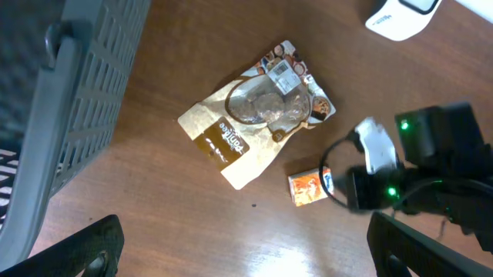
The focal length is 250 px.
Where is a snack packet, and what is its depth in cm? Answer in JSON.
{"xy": [240, 125], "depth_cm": 40.8}
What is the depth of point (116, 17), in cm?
21.5
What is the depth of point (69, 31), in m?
0.156
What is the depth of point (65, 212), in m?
0.391
